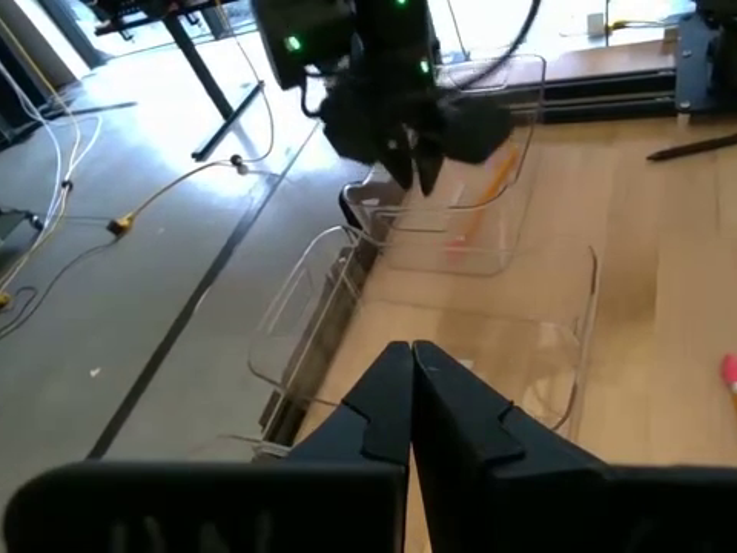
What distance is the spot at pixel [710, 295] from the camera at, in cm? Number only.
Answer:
42.2
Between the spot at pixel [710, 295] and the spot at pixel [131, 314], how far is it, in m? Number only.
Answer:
2.251
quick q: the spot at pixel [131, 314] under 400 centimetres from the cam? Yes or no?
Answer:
yes
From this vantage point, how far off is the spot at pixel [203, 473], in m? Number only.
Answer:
0.035
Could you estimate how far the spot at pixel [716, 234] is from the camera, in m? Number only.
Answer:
0.460
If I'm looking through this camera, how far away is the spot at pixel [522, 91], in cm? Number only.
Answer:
67.7
